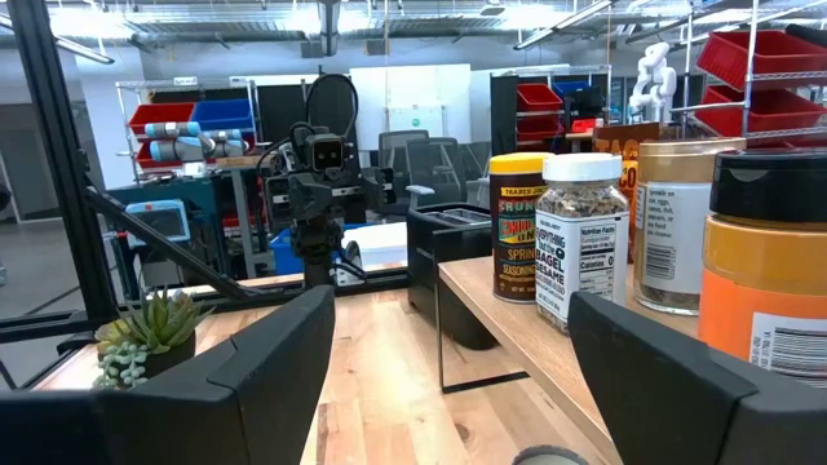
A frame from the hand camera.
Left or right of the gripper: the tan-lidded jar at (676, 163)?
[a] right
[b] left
[a]
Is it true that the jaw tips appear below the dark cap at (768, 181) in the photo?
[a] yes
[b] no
[a]
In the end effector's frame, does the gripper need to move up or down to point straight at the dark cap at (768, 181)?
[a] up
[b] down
[a]
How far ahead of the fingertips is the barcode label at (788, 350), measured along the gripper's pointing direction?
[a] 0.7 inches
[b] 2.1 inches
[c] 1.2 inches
[a]
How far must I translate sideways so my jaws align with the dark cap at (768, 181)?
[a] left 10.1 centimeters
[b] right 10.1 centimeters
[b]
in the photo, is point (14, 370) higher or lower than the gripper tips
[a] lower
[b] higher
[a]
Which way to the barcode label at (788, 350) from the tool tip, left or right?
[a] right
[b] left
[a]
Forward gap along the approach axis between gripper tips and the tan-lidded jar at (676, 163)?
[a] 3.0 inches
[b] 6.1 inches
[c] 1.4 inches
[b]
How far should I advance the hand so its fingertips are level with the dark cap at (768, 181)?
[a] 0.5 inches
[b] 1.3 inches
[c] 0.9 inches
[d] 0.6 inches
[b]
